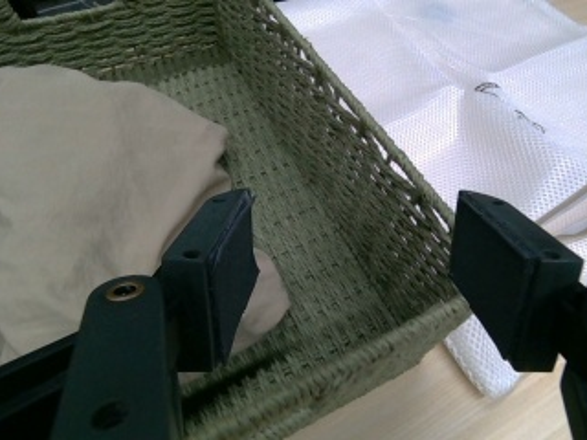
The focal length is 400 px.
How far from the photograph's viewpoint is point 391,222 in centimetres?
22.9

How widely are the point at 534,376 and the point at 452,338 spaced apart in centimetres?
6.3

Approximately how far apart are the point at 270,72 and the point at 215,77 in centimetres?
11.0

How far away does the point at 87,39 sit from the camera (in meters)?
0.385

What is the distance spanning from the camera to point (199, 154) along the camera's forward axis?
0.975 ft

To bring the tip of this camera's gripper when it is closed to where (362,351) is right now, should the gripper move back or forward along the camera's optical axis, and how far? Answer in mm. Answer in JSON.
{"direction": "forward", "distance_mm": 42}

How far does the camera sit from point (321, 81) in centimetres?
24.9

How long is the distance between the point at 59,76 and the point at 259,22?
147 millimetres

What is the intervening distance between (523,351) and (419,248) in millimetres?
136

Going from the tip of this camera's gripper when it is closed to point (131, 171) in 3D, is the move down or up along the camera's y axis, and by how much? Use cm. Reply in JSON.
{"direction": "up", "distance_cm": 3.3}

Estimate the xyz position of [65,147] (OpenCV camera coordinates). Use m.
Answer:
(-0.137, -0.044, 0.251)

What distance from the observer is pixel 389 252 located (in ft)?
0.800

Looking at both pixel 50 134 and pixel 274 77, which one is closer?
pixel 50 134

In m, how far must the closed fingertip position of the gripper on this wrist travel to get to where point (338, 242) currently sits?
0.195

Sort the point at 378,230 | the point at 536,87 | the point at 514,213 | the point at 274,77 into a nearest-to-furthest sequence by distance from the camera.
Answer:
the point at 514,213
the point at 378,230
the point at 274,77
the point at 536,87

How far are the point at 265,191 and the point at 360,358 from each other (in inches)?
8.04

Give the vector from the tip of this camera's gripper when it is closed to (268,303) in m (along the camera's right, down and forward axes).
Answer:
(-0.034, 0.049, 0.134)

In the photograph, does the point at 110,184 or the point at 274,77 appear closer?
the point at 110,184

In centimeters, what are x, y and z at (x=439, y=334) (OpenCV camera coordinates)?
(7.0, 5.5, 18.5)

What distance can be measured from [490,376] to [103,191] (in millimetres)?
261

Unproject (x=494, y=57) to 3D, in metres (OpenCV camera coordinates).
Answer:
(0.227, -0.184, 0.429)

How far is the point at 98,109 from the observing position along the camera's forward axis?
278 millimetres

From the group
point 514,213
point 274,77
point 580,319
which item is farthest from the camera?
point 274,77

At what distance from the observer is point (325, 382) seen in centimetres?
14.7

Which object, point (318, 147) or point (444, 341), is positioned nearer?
point (444, 341)

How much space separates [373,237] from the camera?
25.8 cm

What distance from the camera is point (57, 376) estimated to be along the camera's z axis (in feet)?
0.229
